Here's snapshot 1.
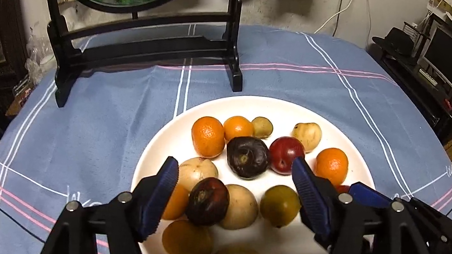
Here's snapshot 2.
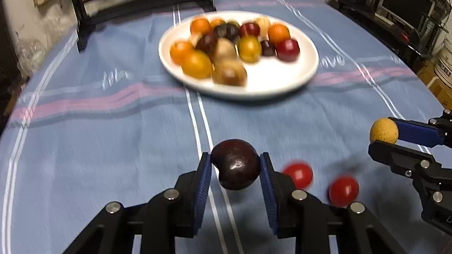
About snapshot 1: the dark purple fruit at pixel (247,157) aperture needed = 4.3 centimetres.
